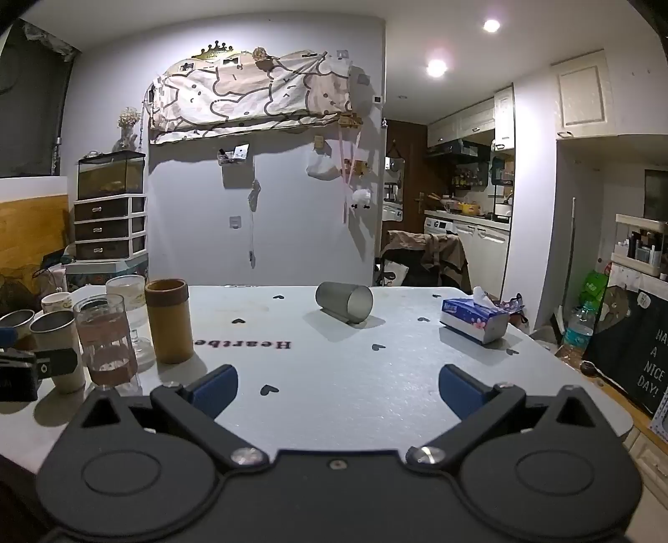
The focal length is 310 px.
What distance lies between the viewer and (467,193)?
3.17 meters

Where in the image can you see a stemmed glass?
(125, 297)

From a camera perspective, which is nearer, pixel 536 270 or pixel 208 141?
pixel 208 141

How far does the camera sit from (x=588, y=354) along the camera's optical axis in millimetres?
1231

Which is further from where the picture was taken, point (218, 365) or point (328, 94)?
point (328, 94)

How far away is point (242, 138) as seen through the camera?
122.1 centimetres

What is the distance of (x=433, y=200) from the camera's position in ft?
11.04

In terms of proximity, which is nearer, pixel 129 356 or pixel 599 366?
pixel 129 356

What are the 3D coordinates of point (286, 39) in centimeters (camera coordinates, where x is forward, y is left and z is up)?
(110.2, 26.1, 119.2)

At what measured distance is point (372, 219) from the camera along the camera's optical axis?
141.1 centimetres

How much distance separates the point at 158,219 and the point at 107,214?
28.0 cm

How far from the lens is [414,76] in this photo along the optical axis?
188.1 centimetres

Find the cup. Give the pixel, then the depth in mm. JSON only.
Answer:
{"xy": [343, 302], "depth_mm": 605}

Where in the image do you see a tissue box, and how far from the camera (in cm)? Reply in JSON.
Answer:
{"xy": [476, 320], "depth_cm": 53.4}

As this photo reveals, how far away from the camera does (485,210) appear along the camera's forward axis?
2.83 metres

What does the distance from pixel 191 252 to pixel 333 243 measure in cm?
67.9

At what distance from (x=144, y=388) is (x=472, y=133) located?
2.89 m

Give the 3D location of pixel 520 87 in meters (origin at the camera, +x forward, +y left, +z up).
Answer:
(1.512, -1.208, 1.379)

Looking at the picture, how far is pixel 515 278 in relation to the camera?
185.5 cm

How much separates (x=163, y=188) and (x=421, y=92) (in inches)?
84.14
